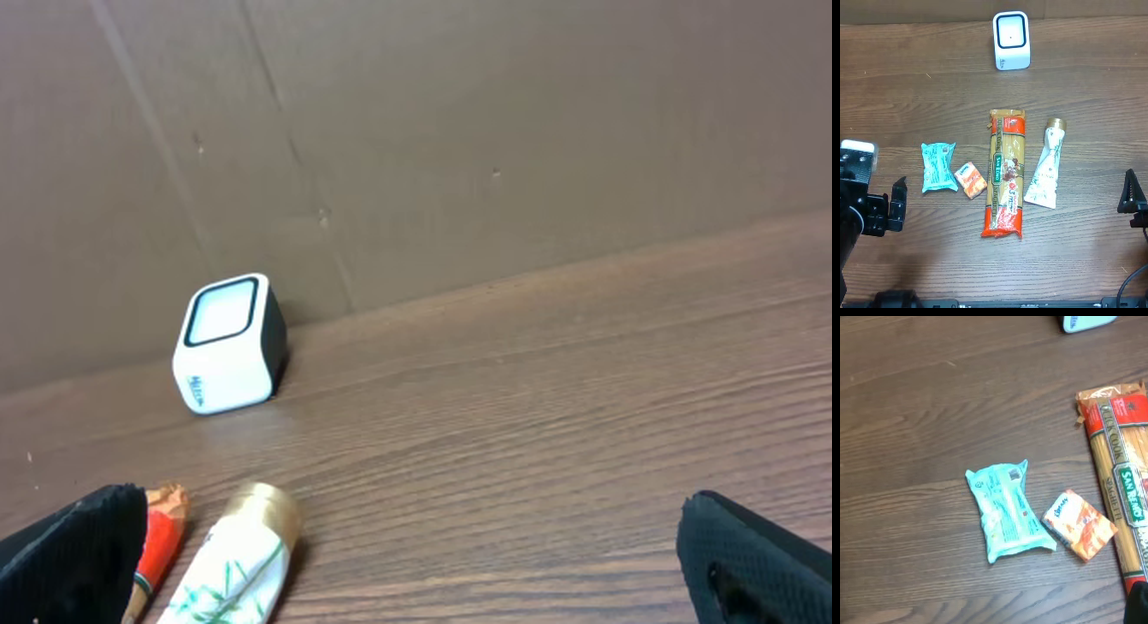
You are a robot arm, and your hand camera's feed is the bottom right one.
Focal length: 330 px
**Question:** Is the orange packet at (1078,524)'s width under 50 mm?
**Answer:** No.

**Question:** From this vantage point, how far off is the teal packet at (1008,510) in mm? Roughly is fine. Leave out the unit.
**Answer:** 406

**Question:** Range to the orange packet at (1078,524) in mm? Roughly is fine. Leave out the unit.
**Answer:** 386

